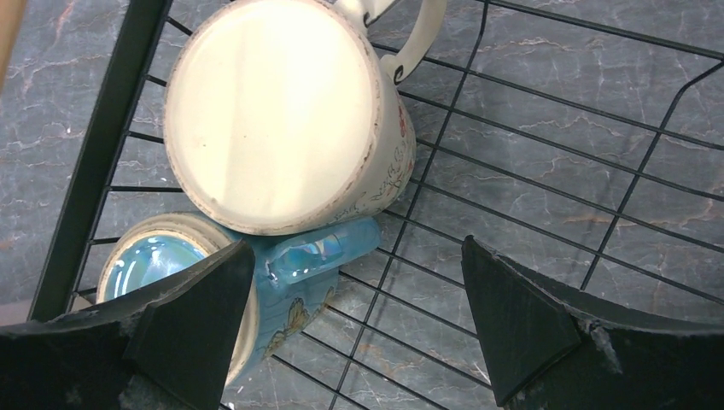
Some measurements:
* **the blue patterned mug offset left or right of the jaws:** Left 7.7 centimetres.
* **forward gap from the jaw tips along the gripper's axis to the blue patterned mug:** 0.6 centimetres.
